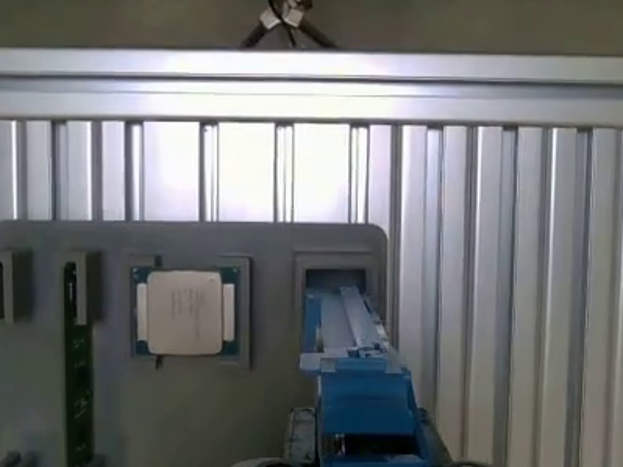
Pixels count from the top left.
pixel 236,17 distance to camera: 1127 millimeters
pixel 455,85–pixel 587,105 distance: 71 millimeters
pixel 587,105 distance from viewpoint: 323 millimeters
